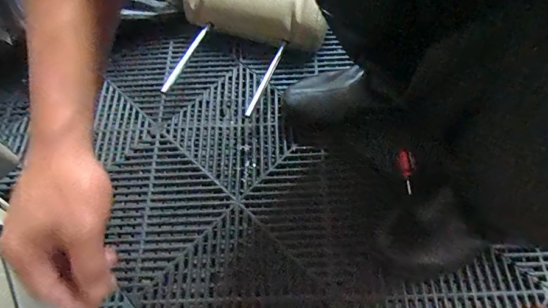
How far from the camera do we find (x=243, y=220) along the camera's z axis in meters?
0.549

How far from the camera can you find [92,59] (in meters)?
0.284

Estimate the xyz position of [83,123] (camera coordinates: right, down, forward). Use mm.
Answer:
(-142, -23, 268)

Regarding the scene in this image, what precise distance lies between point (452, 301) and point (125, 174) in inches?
20.28

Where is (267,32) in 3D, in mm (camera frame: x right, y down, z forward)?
(-11, -216, 641)

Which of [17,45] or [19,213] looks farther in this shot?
[17,45]

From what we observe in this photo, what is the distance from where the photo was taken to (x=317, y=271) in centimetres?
52.0

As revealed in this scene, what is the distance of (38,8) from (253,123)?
0.394 m

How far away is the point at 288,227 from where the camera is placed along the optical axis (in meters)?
0.551

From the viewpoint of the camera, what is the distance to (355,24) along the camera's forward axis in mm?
479

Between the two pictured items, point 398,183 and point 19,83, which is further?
point 19,83

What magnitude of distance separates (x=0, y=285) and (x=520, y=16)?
0.643 meters

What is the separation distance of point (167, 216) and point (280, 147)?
0.210m

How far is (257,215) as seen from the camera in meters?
0.552

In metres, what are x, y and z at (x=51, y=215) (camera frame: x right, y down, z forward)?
(-0.157, 0.043, 0.255)

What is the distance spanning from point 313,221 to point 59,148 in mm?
380

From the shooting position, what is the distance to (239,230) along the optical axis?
542 millimetres

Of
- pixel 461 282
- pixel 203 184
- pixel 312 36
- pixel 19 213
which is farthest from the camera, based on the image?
pixel 312 36

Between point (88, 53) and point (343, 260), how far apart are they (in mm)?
414

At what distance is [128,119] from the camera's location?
2.075 ft

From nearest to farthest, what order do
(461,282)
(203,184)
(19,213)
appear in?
(19,213) < (461,282) < (203,184)

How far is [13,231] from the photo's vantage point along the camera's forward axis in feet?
0.818

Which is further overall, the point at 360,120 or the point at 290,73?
the point at 290,73
